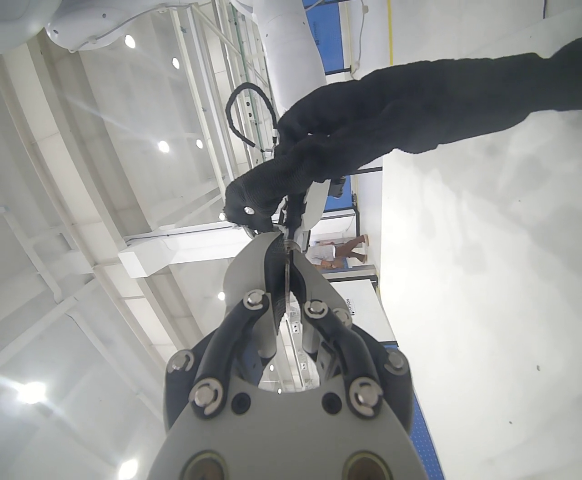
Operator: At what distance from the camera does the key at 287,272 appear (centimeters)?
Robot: Approx. 12.5 centimeters.
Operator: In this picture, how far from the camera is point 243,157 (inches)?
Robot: Approx. 223.6 inches.
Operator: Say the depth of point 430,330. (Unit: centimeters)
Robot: Approx. 37.9 centimeters.
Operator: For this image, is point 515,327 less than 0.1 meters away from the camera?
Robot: No.
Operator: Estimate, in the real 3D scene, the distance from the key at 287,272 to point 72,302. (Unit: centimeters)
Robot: Approx. 480.6 centimeters.
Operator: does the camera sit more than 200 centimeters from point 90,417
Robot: Yes.
